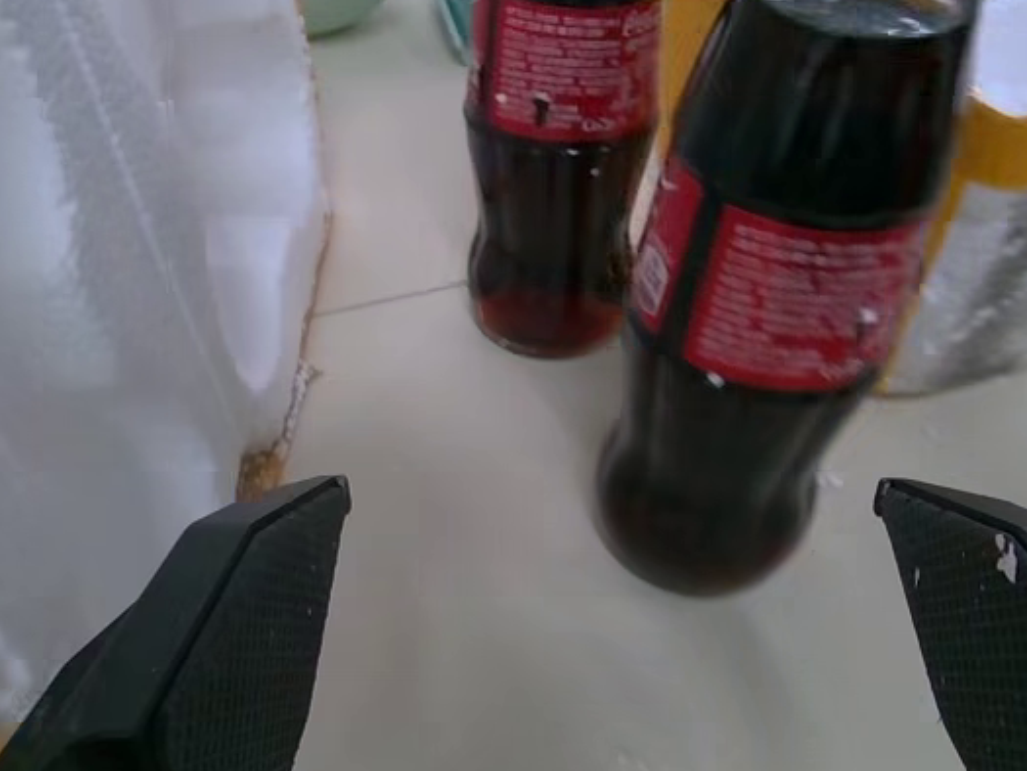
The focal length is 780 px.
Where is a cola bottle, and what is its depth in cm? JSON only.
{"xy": [806, 165], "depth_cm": 12.6}
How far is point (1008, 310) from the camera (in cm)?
23.2
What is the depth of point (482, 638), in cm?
19.5
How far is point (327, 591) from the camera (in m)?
0.095
